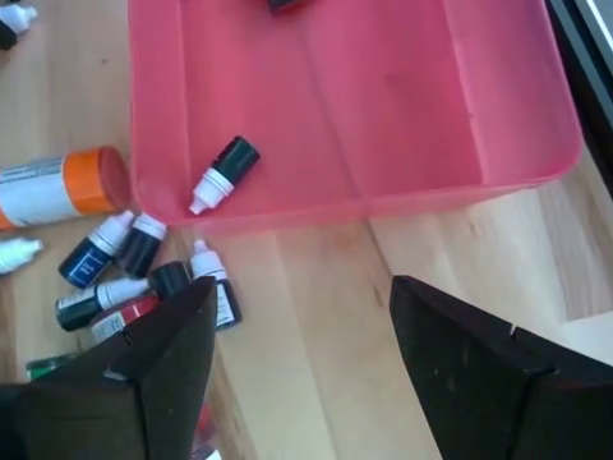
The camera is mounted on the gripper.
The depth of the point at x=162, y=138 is 23 cm.
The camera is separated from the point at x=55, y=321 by 22 cm.
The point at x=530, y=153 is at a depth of 23 cm.
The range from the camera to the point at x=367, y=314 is 23 cm.
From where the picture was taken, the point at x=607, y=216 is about 24 cm away.
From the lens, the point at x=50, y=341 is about 22 cm away.
